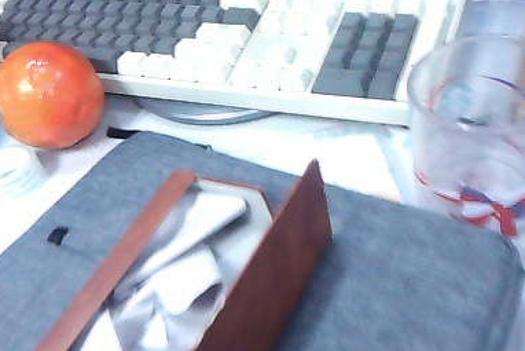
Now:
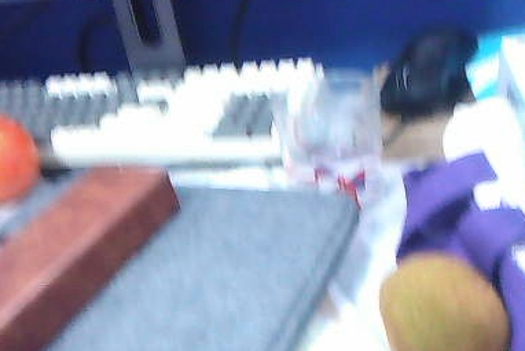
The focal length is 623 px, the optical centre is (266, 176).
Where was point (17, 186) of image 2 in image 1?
[78, 133]
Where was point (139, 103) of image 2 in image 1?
[223, 18]
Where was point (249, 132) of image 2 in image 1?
[365, 86]
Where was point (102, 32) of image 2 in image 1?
out of view
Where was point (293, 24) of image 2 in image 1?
out of view
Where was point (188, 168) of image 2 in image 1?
[281, 117]
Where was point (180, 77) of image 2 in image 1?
out of view
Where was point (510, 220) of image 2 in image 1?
out of view
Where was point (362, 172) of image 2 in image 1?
out of view
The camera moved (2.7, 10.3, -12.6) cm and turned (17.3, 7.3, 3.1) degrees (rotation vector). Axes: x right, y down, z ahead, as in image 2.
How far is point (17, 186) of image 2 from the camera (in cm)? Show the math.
Same point in image 1: (78, 133)
Lens distortion: small
Corrected for the turn = (78, 133) rotated by (-17.3, -7.3, -3.1) degrees = (-17, 340)
Disparity in y = 340 − 186 = 154 px
Pixels from centre = 340 − 176 = 164 px
Depth = (focal length × move down − pixels from centre × move ahead) / disparity = (623 × 10.3 − 164 × (-12.6)) / 154 = (6416.9 − (-2066.4)) / 154 = 8483.3 / 154 = 55.1 cm
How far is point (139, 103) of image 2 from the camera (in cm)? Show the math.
Same point in image 1: (223, 18)
Lens distortion: small
Corrected for the turn = (223, 18) rotated by (-17.3, -7.3, -3.1) degrees = (141, 213)
Disparity in y = 213 − 103 = 110 px
Pixels from centre = 213 − 176 = 37 px
Depth = (focal length × move down − pixels from centre × move ahead) / disparity = (623 × 10.3 − 37 × (-12.6)) / 110 = (6416.9 − (-466.2)) / 110 = 6883.1 / 110 = 62.6 cm
